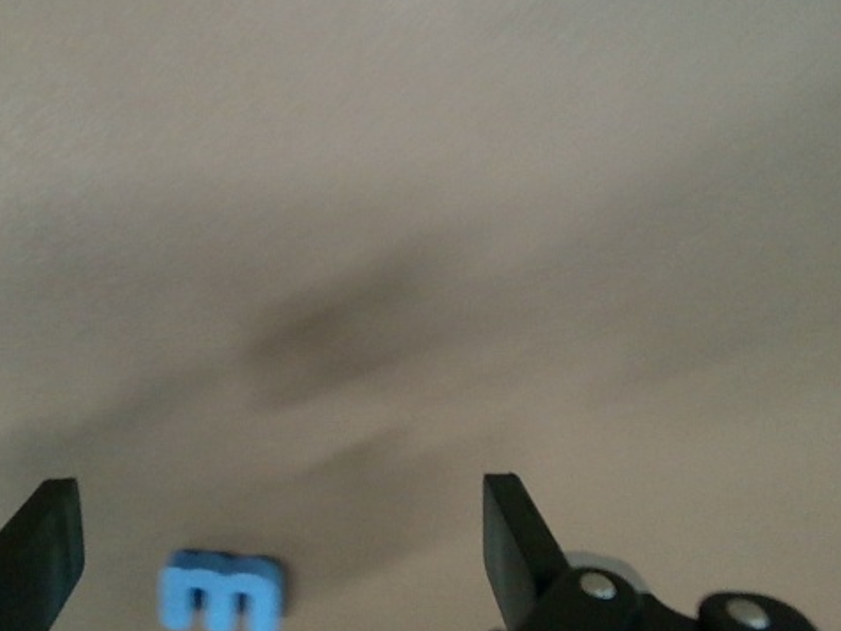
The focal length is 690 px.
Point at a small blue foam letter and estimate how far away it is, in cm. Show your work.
Position in the image: (224, 594)
Endpoints: (160, 588), (284, 599)
Span in the image = √((284 - 160)² + (599 - 588)²) = 124 px
Physical span ≈ 3.9 cm
Distance = focal length · physical span / span in the image = 690 · 3.9 / 124 = 21.7 cm
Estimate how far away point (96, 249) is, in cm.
19.4
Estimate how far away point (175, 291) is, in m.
0.196
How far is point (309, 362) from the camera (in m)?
0.199
